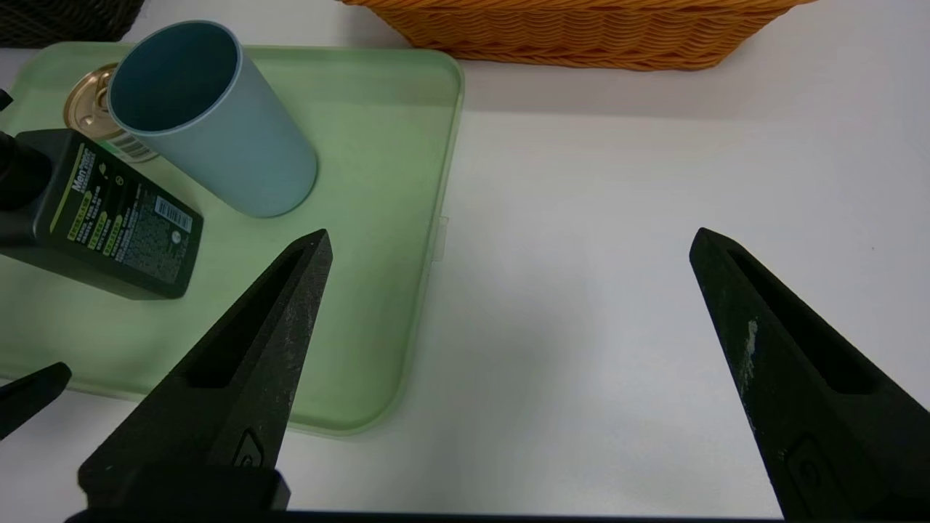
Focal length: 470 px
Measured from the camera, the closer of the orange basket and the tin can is the orange basket.
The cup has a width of 66 mm.
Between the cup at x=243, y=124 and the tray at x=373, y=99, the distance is 124 mm.
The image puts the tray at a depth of 346 mm.
